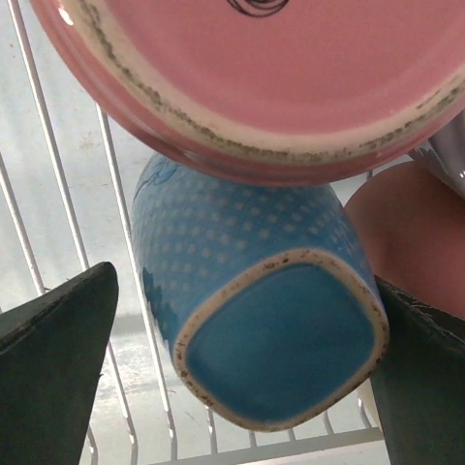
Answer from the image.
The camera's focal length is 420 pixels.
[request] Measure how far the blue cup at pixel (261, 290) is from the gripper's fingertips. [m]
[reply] 0.061 m
